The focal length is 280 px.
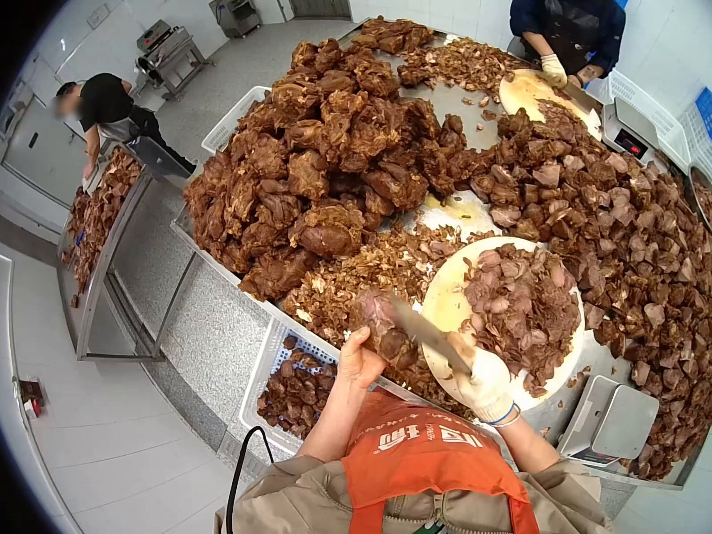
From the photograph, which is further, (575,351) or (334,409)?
(575,351)

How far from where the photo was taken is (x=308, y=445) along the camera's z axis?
372 millimetres

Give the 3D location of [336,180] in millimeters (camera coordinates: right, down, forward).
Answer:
(-54, -224, 690)

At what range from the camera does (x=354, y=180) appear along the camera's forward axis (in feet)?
2.18

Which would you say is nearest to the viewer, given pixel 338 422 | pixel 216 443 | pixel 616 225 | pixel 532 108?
pixel 338 422

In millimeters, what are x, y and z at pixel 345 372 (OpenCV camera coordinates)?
(-19, 159, 397)

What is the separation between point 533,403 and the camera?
0.49 m

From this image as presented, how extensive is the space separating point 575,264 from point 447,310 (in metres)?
0.36

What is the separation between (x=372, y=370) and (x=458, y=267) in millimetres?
344

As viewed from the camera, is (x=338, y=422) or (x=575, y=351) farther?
(x=575, y=351)

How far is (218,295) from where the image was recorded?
5.704ft

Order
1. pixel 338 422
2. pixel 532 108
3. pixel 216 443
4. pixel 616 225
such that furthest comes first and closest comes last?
pixel 216 443 > pixel 532 108 > pixel 616 225 > pixel 338 422

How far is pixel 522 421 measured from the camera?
1.043 feet

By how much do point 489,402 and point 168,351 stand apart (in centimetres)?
218.4

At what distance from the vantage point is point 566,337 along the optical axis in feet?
1.58

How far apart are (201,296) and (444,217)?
5.873ft

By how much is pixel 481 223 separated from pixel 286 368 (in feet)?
3.35

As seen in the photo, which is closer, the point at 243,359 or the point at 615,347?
the point at 615,347

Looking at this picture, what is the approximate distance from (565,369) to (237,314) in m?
1.71

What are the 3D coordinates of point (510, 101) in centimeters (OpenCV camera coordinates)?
(52.5, -59.9, 73.2)

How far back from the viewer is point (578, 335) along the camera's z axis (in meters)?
0.51

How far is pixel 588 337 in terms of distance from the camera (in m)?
0.52

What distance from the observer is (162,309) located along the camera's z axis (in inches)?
71.64
